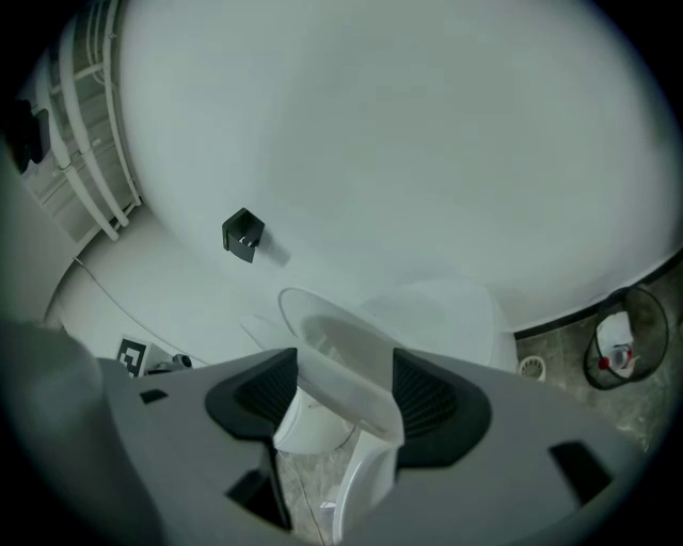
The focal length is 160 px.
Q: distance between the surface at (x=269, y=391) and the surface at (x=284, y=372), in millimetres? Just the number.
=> 16
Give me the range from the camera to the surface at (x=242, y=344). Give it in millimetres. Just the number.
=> 1199
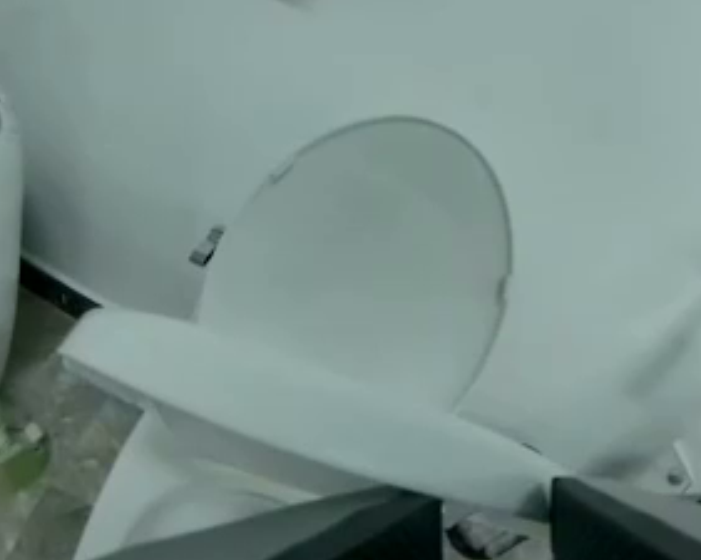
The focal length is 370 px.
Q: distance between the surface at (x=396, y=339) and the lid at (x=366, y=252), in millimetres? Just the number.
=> 112
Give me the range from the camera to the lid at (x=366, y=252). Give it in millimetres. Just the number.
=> 439
